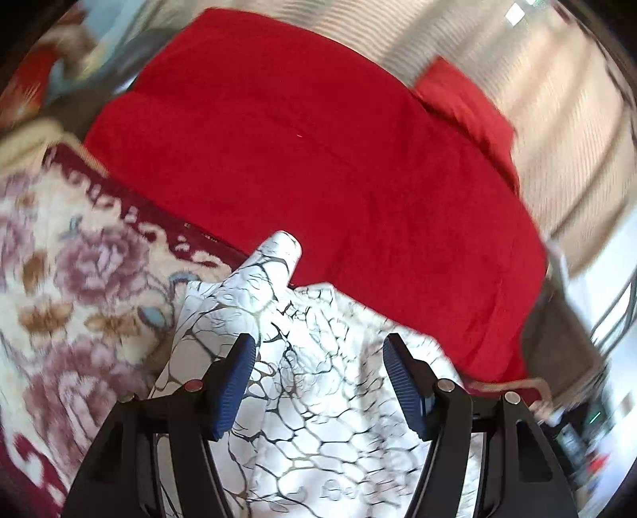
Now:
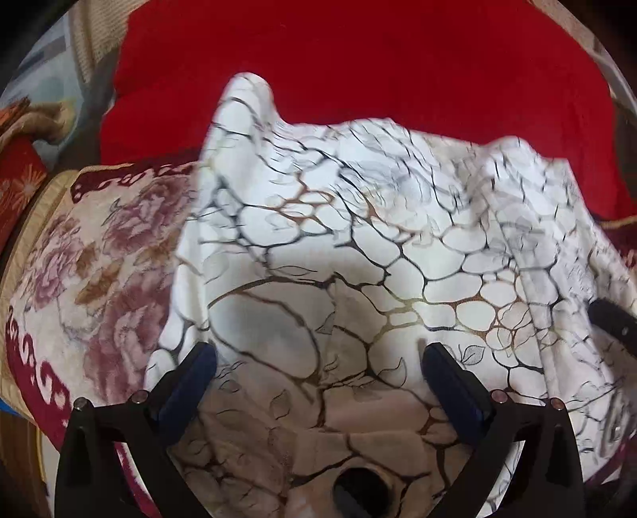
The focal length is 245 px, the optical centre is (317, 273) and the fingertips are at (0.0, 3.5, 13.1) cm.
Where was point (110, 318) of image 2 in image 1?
[55, 365]
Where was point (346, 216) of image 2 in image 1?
[278, 388]
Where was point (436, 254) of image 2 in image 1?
[331, 427]
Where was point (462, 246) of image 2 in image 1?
[352, 426]
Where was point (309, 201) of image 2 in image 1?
[260, 370]
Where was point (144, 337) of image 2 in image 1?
[95, 412]
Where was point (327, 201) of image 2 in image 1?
[270, 374]
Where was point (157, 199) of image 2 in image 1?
[116, 256]
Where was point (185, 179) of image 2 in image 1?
[146, 249]
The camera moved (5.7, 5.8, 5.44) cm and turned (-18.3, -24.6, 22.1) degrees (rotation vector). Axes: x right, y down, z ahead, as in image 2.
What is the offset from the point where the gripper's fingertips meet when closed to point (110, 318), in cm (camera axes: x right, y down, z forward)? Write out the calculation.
Match in image 1: (55, 365)
Lens distortion: too large to triangulate
Depth by eye ≈ 14.8 cm
Right of the camera ≈ -17.4 cm
Down from the camera ≈ 3.7 cm
Offset = (right, down, depth) − fingertips = (-17.4, 3.7, 14.8) − (0.0, 3.5, 13.1) = (-17.4, 0.2, 1.7) cm
Would closing now pinch that exact spot? no
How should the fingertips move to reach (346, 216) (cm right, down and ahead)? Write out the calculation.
Match in image 1: (278, 388)
Lens distortion: too large to triangulate
Depth by eye ≈ 14.8 cm
Right of the camera ≈ 1.8 cm
Down from the camera ≈ -3.6 cm
Offset = (right, down, depth) − fingertips = (1.8, -3.6, 14.8) − (0.0, 3.5, 13.1) = (1.8, -7.1, 1.7) cm
Would closing now pinch that exact spot? no
